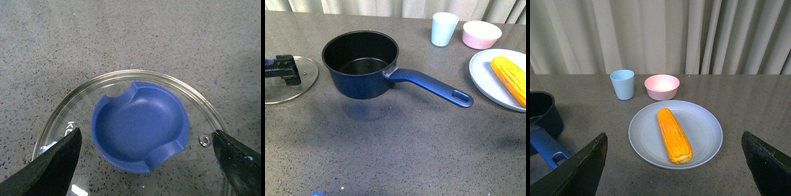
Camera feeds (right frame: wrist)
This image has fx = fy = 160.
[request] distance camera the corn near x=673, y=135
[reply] 35.9 cm
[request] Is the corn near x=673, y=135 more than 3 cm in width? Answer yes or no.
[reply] yes
